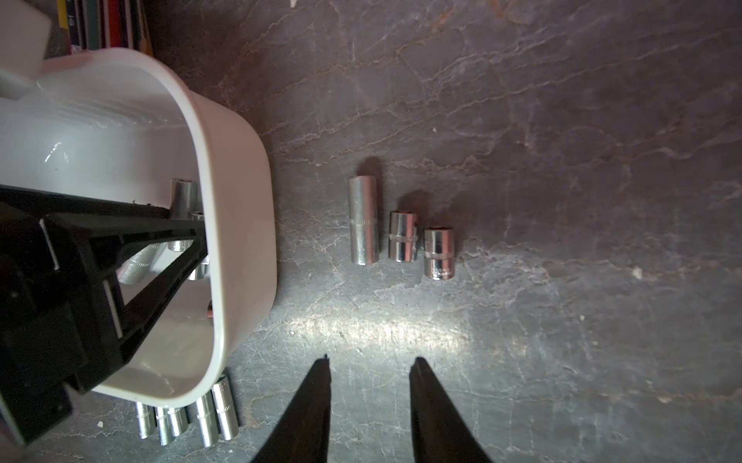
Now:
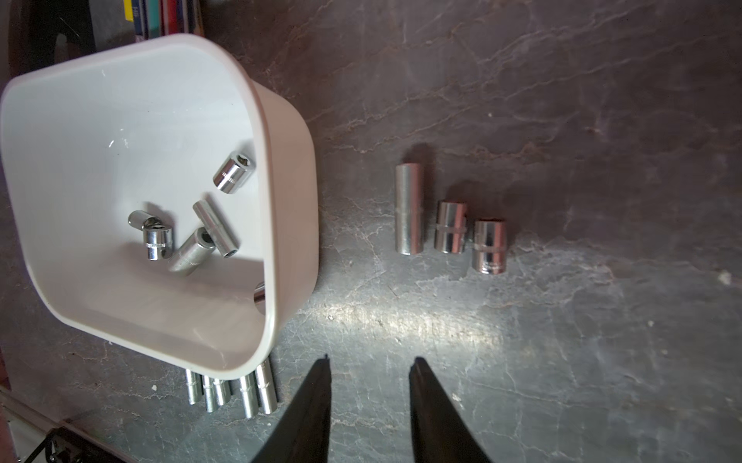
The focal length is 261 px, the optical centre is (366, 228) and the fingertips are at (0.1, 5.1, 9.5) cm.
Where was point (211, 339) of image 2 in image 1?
[158, 366]
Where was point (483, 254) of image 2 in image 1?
[434, 261]
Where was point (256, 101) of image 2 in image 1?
[197, 114]
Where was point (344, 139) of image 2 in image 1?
[299, 152]
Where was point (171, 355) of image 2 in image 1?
[119, 388]
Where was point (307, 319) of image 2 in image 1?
[268, 335]
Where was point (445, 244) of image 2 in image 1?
[398, 253]
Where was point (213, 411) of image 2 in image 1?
[168, 444]
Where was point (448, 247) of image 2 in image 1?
[401, 255]
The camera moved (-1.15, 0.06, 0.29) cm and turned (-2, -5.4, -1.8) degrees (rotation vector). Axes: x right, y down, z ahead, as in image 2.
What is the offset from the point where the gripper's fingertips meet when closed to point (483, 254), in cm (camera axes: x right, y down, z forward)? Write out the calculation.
Match in image 1: (434, 261)
Lens distortion: small
Corrected for the turn = (434, 261) rotated by (2, 5.4, 1.8) degrees = (460, 255)
Disparity in x = 460 - 483 = -23 px
Pixels from centre = 460 - 366 = 94 px
Depth = (focal length * move right - pixels from centre * move ahead) / disparity = (261 * (-1.15) - 94 * 0.29) / (-23) = (-300.15 - 27.26) / (-23) = -327.41 / (-23) = 14.2 cm
Right of the camera = (x - centre x) * depth / focal length = (483 - 366) * 14.2 / 261 = 6.4 cm
Down from the camera = (y - centre y) * depth / focal length = (254 - 228) * 14.2 / 261 = 1.4 cm
From the fingertips = (right, down, depth) - fingertips = (6.4, 1.4, 14.2) - (0.1, 5.1, 9.5) = (6.3, -3.7, 4.7) cm
Is that point where the fingertips would close? no
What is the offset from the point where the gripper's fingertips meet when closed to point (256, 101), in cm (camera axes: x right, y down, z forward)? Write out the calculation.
Match in image 1: (197, 114)
Lens distortion: small
Corrected for the turn = (197, 114) rotated by (2, 5.4, 1.8) degrees = (231, 105)
Disparity in x = 231 - 256 = -25 px
Pixels from centre = 231 - 366 = -135 px
Depth = (focal length * move right - pixels from centre * move ahead) / disparity = (261 * (-1.15) - (-135) * 0.29) / (-25) = (-300.15 - (-39.15)) / (-25) = -261 / (-25) = 10.4 cm
Right of the camera ~ -4.4 cm
Down from the camera ~ -4.7 cm
From the fingertips = (right, down, depth) - fingertips = (-4.4, -4.7, 10.4) - (0.1, 5.1, 9.5) = (-4.5, -9.8, 0.9) cm
Is that point where the fingertips would close? no
